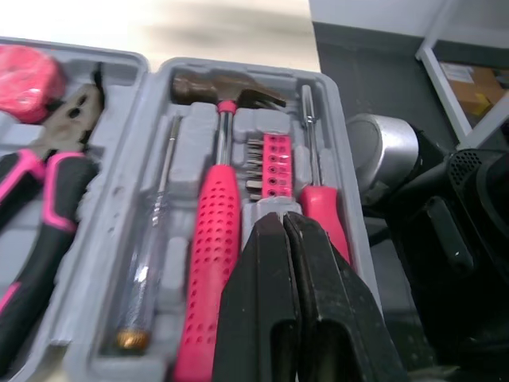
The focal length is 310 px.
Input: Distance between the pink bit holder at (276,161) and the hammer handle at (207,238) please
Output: around 6 centimetres
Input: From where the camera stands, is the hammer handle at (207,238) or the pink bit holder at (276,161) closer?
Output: the hammer handle
